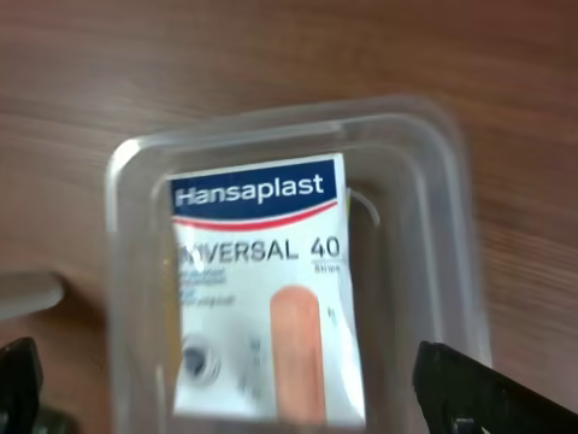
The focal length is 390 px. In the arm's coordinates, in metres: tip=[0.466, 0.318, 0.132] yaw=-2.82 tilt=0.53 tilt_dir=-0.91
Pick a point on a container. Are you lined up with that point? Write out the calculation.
Container: pixel (394, 136)
Where the gripper would land: (268, 313)
Error right in the picture ~ 0.065 m
Error up in the picture ~ 0.091 m
Picture right, in the arm's axes = (cos(yaw), sin(yaw)) = (cos(-2.82), sin(-2.82)) = (-0.949, -0.316)
Picture up, in the arm's axes = (-sin(yaw), cos(yaw)) = (0.316, -0.949)
Move = error right * picture right + error up * picture up = 0.065 * (-0.949, -0.316) + 0.091 * (0.316, -0.949) = (-0.033, -0.107) m
Target = tip + move = (0.466, 0.318) + (-0.033, -0.107) = (0.433, 0.211) m
Distance to move = sqrt((-0.033)**2 + (-0.107)**2) = 0.112 m
Lined up (within 0.02 m)? 0.112 >= 0.02, so no
